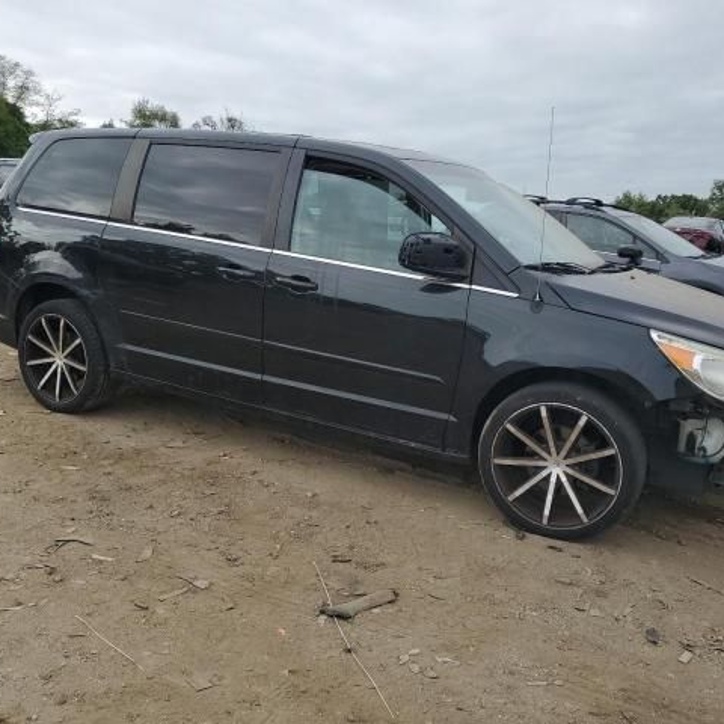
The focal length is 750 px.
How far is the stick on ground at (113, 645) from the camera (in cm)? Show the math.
Edge pixels: (74, 615), (146, 672)
True size ≈ 32.0 cm
Size in the image = √((146 − 74)² + (672 − 615)²) = 92 px
Depth = focal length × true size ÷ size in the image = 750 × 32.0 ÷ 92 = 260.9 cm
